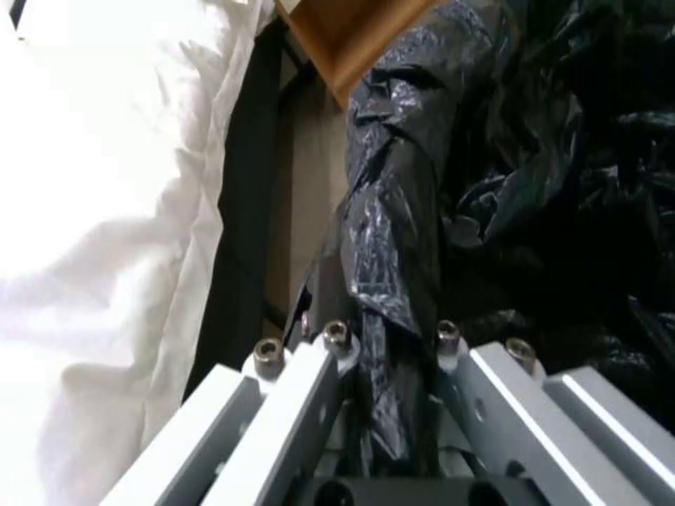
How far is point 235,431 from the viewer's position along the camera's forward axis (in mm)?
80

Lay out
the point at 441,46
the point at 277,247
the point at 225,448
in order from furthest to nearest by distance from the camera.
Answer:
the point at 277,247, the point at 441,46, the point at 225,448

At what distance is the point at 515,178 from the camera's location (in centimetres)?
15.0

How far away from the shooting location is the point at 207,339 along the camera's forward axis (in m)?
0.442

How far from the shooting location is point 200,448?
0.225ft

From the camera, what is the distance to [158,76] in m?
0.465

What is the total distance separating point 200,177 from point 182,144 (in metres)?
0.038

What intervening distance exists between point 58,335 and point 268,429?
0.266 meters

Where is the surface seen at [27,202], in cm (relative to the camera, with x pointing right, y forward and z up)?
(-24.8, 27.5, 2.9)

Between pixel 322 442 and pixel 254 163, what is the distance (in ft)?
2.191

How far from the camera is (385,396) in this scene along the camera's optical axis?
0.293ft

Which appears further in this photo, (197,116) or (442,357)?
(197,116)

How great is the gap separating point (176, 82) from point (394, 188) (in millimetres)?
488

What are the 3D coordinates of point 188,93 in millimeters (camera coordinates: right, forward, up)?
(-220, 513, 177)

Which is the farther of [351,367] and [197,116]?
[197,116]

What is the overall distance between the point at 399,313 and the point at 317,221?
0.837 m

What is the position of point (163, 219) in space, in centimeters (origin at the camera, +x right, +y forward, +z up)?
(-18.6, 37.0, 2.6)

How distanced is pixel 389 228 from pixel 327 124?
1.070m

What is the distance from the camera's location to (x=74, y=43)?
15.93 inches

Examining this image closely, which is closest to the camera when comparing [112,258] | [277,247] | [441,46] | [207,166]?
[441,46]

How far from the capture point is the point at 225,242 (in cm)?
54.4

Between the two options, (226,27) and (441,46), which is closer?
(441,46)

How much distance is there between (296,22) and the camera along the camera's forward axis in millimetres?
961
